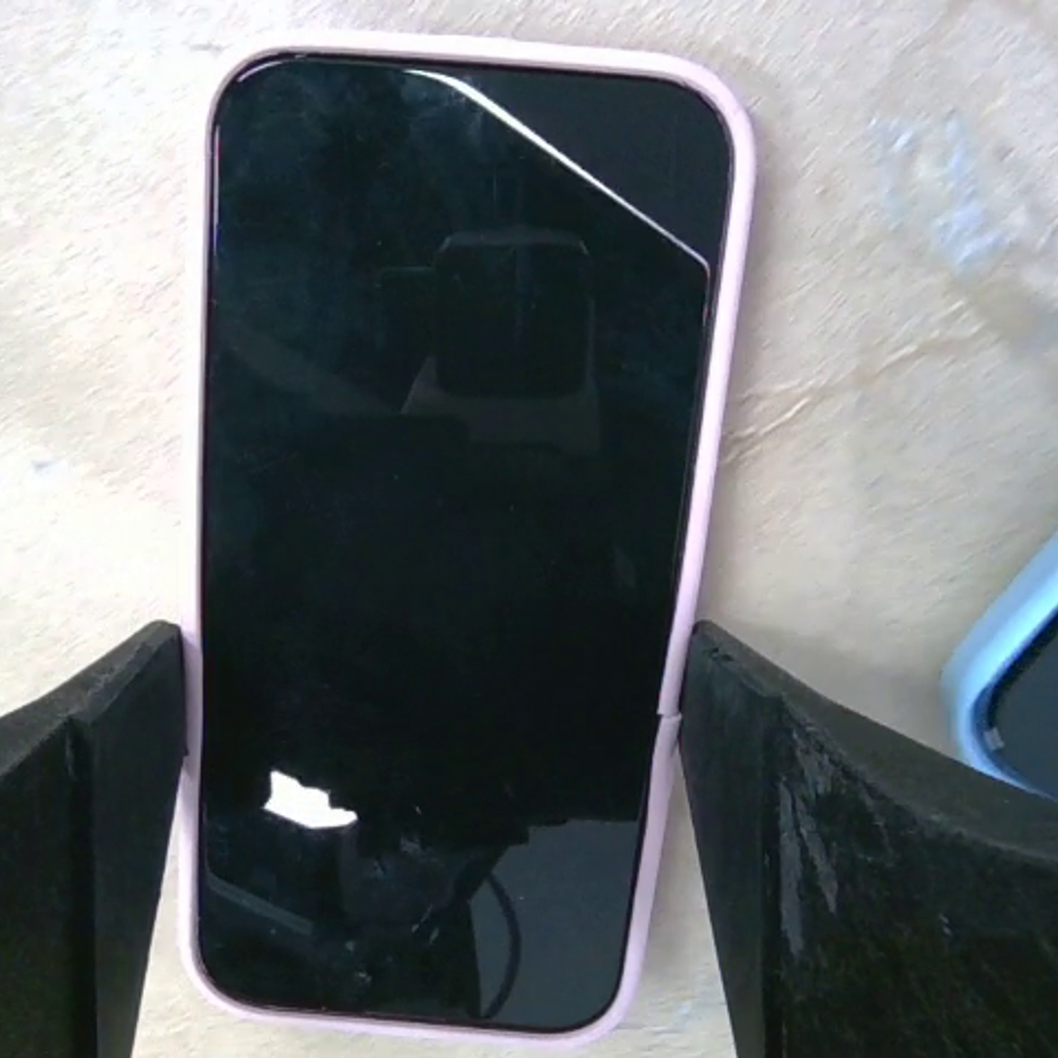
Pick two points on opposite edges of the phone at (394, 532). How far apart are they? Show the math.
Real size ≈ 7.3 cm
Endpoints: (199, 514), (699, 560)
Size in the image = sqrt((699 - 199)^2 + (560 - 514)^2) = 502 px
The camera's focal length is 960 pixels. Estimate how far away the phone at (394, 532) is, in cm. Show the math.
Depth = focal length * real size / size in the image = 960 * 7.3 / 502 = 14.0 cm
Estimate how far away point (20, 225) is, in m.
0.165
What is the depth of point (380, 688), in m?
0.144
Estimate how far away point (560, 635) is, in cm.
14.1
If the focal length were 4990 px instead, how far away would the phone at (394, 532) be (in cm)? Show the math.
Depth = focal length * real size / size in the image = 4990 * 7.3 / 502 = 72.6 cm
